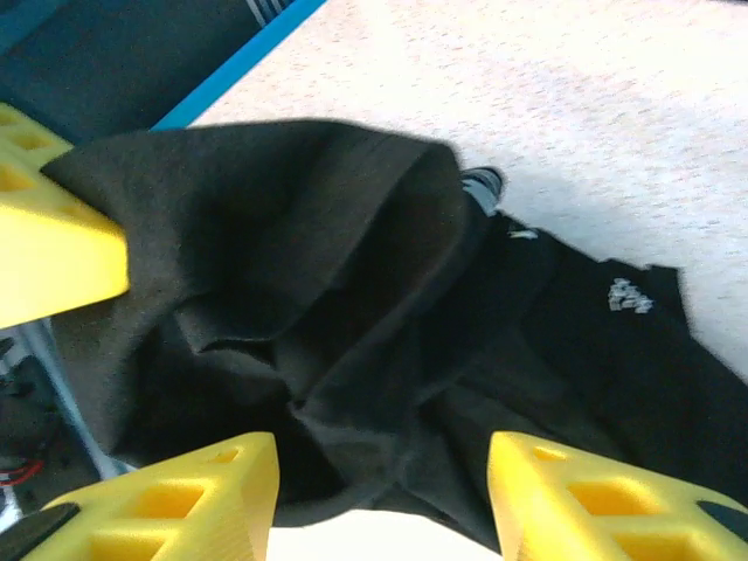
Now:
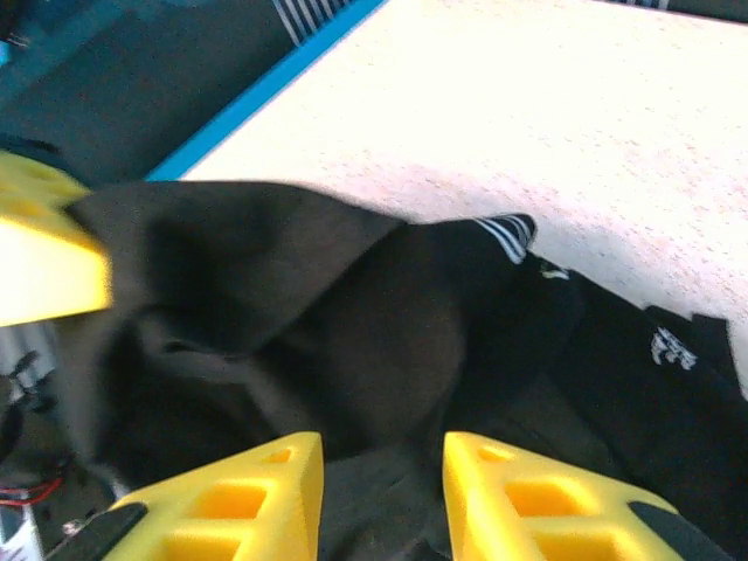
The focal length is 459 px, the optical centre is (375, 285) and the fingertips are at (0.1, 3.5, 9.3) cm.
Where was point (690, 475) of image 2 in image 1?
[647, 411]
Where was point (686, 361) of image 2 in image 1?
[643, 305]
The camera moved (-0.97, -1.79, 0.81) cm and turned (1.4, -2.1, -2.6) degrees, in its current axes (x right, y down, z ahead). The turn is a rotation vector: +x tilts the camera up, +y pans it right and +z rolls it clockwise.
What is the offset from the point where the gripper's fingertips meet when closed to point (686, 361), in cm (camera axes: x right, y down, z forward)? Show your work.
Same point in image 1: (643, 305)
Lens distortion: small
With the camera's turn undone = (643, 305) rotated by (-1.4, 2.1, 2.6) degrees = (665, 330)
Shift in y = 330 − 361 = -31 px
Pixels from centre = 330 − 285 = 45 px
Depth = (focal length × move down − pixels from centre × move ahead) / shift = (459 × (-1.79) − 45 × 0.81) / (-31) = (-821.61 − 36.45) / (-31) = -858.06 / (-31) = 27.7 cm
Right of the camera ≈ 19.0 cm
Down from the camera ≈ 4.7 cm
Offset = (right, down, depth) − fingertips = (19.0, 4.7, 27.7) − (0.1, 3.5, 9.3) = (18.9, 1.2, 18.4) cm
Would closing now pinch that exact spot? no
